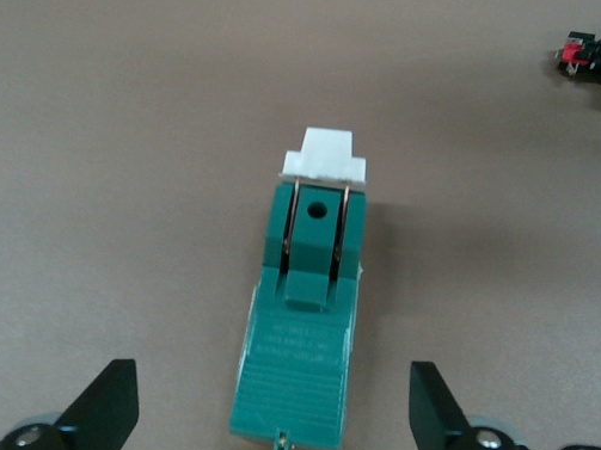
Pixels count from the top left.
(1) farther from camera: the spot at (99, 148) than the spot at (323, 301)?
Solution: Yes
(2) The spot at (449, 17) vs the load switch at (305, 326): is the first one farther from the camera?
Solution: Yes
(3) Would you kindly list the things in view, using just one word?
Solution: Switch
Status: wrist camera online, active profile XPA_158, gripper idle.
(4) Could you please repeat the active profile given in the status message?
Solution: The active profile is XPA_158.
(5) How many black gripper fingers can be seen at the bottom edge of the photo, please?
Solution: Two gripper fingers
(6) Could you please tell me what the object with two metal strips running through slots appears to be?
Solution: It appears to be an electrical knife switch.
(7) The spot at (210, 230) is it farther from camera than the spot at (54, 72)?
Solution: No
